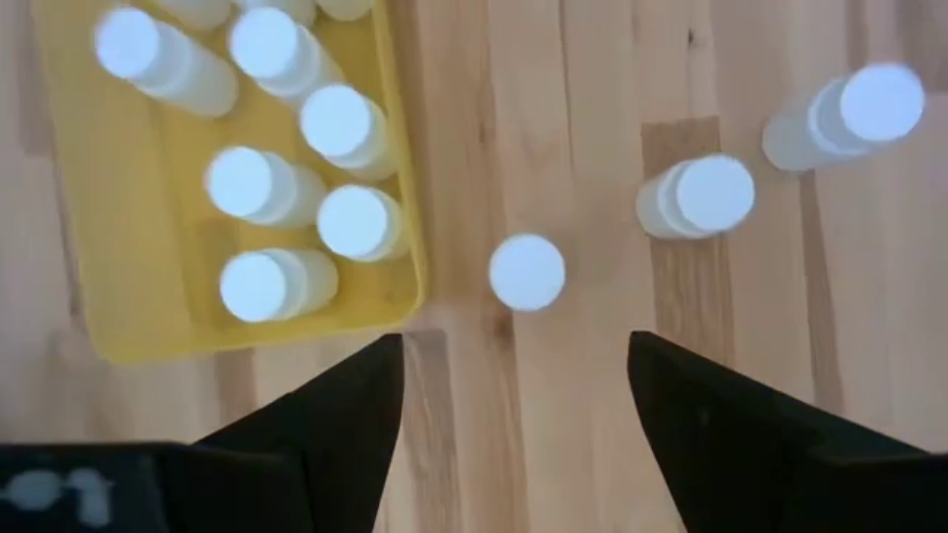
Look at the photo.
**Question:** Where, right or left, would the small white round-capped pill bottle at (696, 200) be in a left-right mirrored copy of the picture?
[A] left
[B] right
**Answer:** A

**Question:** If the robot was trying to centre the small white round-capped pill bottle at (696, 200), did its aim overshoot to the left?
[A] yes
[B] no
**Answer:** A

